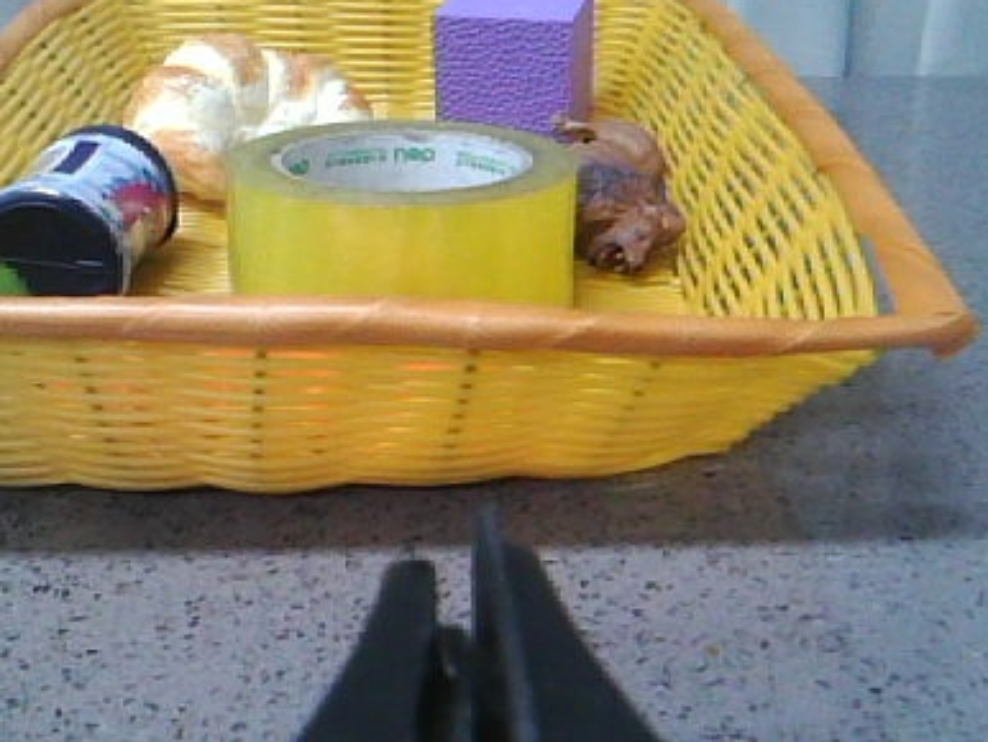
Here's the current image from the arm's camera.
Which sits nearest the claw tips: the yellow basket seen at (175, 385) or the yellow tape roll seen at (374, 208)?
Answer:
The yellow basket.
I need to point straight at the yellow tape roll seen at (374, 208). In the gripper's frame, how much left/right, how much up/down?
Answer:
Left by 0.9 inches, then down by 1.0 inches.
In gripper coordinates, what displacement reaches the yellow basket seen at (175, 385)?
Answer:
Left by 2.4 inches, then down by 1.6 inches, then forward by 5.9 inches.
